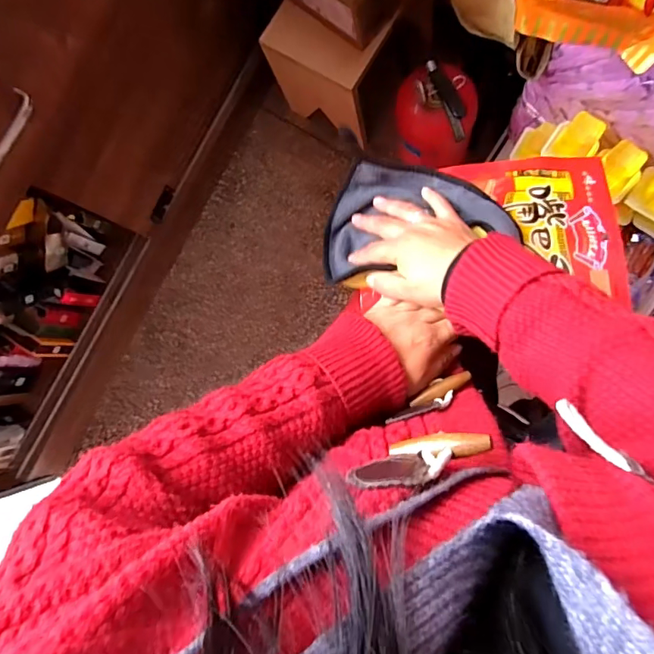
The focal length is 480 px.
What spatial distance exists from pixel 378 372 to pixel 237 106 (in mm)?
893

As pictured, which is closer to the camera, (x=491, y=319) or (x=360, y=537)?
(x=360, y=537)

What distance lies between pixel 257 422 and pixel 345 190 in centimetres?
26.8

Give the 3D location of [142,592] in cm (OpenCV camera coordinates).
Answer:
(-7.0, 10.2, 19.6)

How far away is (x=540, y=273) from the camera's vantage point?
344 mm

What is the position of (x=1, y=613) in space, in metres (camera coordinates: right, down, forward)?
(-0.136, 0.120, 0.220)

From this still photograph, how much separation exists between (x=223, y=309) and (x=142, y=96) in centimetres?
43.7

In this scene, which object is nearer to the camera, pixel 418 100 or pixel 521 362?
pixel 521 362

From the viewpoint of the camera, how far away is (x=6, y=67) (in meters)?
0.50

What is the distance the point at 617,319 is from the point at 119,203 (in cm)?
83.3

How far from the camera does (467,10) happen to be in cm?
63.5

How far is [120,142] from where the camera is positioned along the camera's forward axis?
2.716ft

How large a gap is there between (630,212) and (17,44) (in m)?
0.83

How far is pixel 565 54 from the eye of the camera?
589 mm

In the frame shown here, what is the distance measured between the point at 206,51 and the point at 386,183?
25.48 inches

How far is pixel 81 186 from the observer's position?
0.80 meters

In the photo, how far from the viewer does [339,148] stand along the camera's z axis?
42.06 inches

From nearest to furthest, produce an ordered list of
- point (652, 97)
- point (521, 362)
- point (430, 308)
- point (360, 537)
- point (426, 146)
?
point (360, 537), point (521, 362), point (430, 308), point (652, 97), point (426, 146)

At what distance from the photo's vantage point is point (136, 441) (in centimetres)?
34.3

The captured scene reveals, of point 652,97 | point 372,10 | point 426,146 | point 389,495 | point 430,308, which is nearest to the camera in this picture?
point 389,495

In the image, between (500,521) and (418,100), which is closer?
(500,521)

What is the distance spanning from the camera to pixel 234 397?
14.39 inches

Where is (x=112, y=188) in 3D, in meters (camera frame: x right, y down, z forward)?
(-0.366, -0.241, 0.853)
